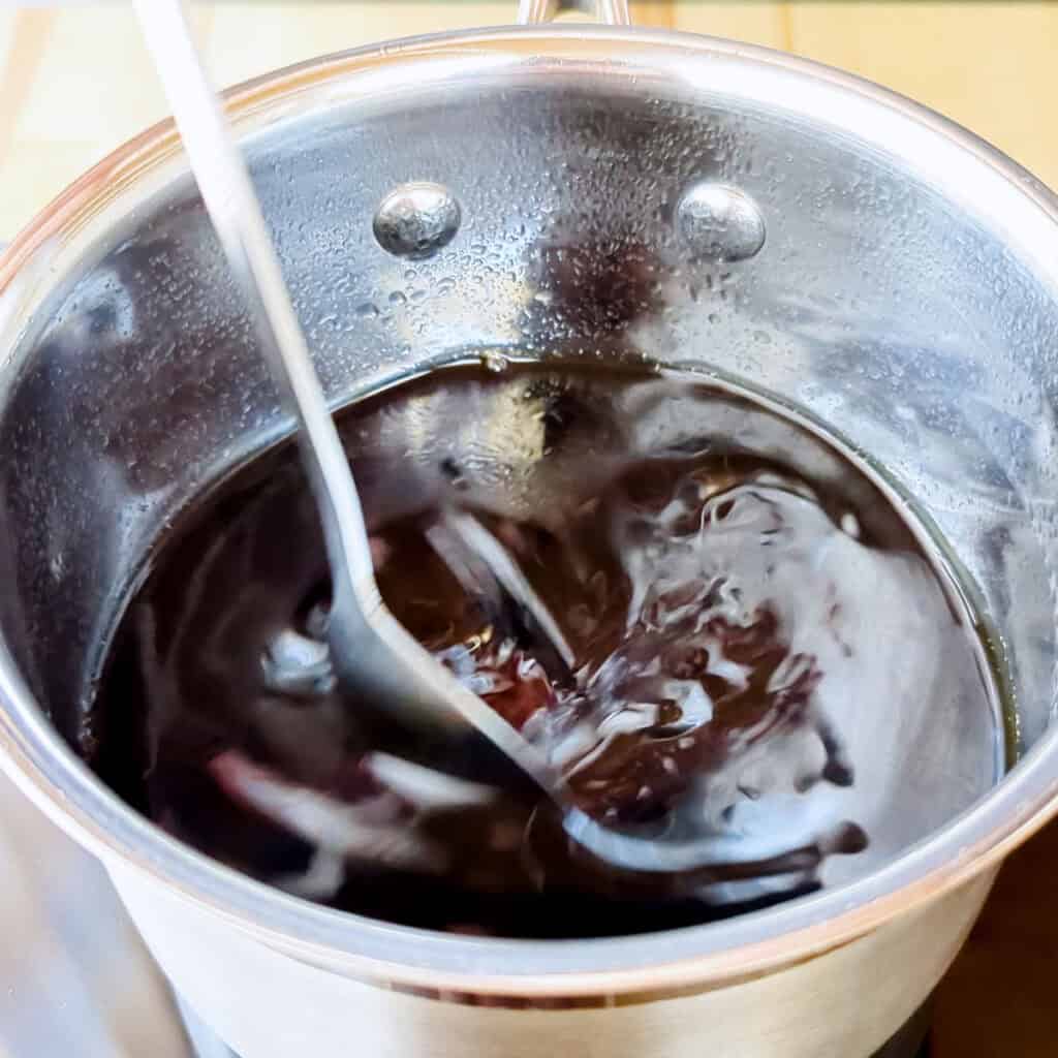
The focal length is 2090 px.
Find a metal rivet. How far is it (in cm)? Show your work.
Position in the image: (719, 222)
Opposite edges: (679, 203), (763, 245)
Size in the image = sqrt((763 - 679)^2 + (245 - 203)^2) = 94 px
Physical size: about 1.5 cm
Distance from the camera = focal length * physical size / size in the image = 2090 * 1.5 / 94 = 33.4 cm
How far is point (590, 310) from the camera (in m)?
0.354
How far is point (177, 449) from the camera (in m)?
0.337
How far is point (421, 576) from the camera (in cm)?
32.2
